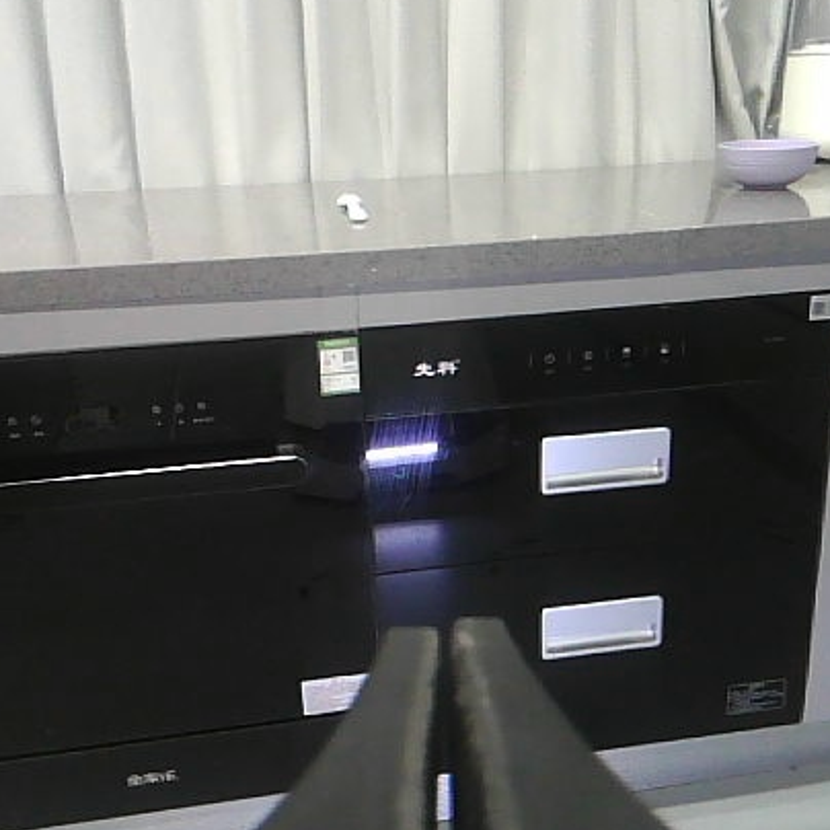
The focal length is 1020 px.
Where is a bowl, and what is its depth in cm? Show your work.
Location: (763, 165)
Edges: (722, 163), (812, 163)
Apparent size = 812 - 722 = 90 px
Real size ≈ 11.5 cm
Distance from the camera = focal length × real size / apparent size = 1020 × 11.5 / 90 = 130.3 cm
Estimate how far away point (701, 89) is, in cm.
173.6
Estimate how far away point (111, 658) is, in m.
1.23
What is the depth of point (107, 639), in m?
1.22
